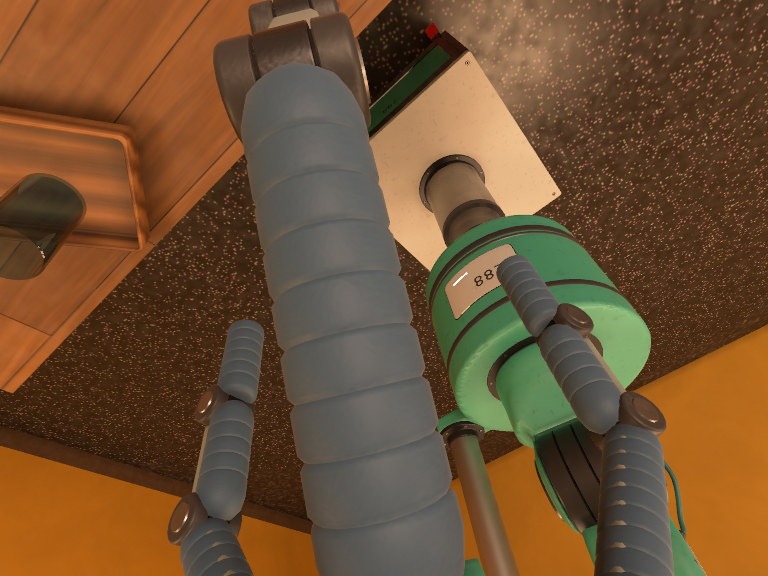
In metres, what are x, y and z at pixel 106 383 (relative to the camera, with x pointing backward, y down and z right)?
(-2.101, 0.464, -1.349)

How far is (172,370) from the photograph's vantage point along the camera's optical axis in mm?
2100

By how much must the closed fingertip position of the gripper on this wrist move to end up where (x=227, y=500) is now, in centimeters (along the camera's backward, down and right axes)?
(3.9, 8.9, -4.0)

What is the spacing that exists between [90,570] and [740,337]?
3720 millimetres

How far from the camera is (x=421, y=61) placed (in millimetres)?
1246

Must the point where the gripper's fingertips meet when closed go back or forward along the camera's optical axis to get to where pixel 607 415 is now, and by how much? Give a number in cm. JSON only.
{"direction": "back", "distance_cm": 4.2}

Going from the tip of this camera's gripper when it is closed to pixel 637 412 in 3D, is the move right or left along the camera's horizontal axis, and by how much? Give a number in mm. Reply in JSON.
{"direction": "right", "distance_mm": 85}

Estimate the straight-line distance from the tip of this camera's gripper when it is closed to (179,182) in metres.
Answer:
0.552

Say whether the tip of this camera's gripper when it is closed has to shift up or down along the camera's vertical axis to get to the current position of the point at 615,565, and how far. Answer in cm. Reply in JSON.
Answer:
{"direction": "down", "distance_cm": 8.2}

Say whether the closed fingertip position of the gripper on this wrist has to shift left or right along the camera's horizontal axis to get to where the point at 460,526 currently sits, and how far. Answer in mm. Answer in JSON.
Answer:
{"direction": "right", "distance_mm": 17}

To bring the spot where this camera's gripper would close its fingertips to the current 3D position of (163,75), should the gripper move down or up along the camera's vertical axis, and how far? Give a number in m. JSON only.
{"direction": "up", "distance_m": 0.242}

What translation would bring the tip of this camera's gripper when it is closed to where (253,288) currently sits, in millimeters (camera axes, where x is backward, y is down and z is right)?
(-1665, 24, -546)

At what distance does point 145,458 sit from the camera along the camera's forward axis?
2.552 meters

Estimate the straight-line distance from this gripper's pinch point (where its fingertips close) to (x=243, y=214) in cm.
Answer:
154.6

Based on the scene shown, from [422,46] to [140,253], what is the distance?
41.65 inches

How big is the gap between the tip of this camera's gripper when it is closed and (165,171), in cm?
55.2

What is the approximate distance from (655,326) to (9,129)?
8.812 ft

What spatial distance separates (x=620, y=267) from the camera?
6.660 ft

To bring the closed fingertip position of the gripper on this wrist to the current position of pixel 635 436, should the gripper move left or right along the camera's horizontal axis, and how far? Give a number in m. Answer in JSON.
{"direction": "right", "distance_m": 0.082}

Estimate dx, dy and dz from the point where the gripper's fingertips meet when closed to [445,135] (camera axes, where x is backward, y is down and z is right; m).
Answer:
(-1.006, -0.395, 0.177)
